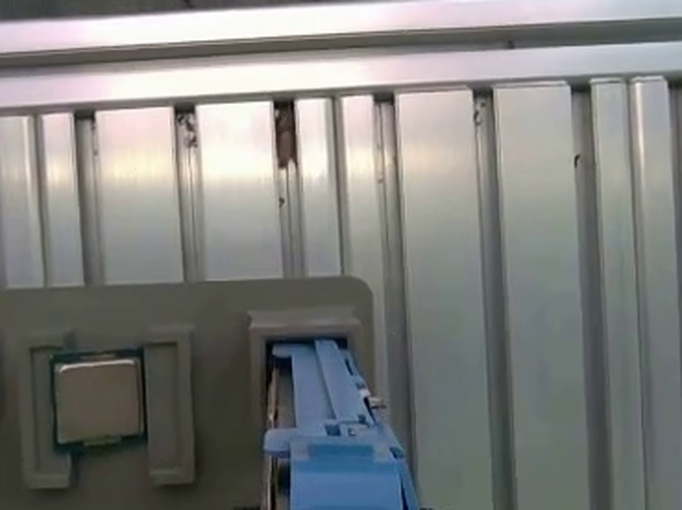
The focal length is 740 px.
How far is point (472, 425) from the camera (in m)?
0.297
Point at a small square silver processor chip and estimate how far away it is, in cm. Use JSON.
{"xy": [95, 388], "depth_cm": 27.7}
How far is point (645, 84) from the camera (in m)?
0.294
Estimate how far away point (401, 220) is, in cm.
29.7
